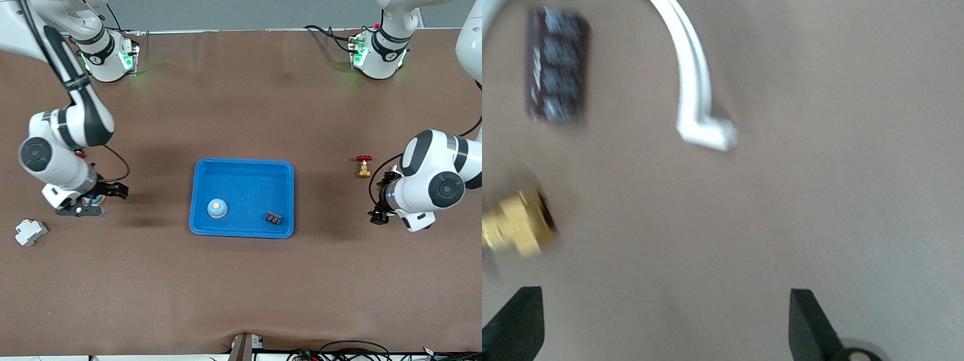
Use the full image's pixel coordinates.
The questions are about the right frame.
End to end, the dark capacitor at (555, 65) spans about 62 mm.
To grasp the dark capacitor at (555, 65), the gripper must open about 34 mm.
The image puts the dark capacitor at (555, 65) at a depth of 232 mm.
